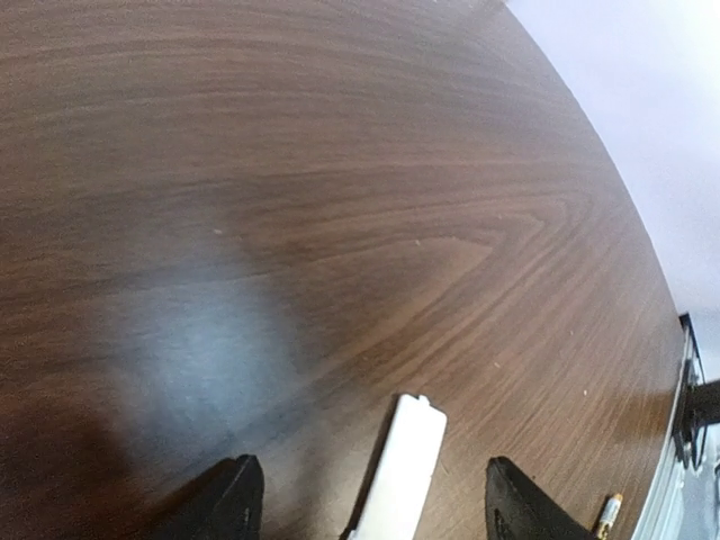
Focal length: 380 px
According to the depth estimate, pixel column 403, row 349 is 14.8 cm from the camera.
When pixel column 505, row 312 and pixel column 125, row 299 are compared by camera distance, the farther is pixel column 505, row 312.
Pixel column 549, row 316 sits 22.0 cm from the camera.
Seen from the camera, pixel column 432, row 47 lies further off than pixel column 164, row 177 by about 15.4 cm.
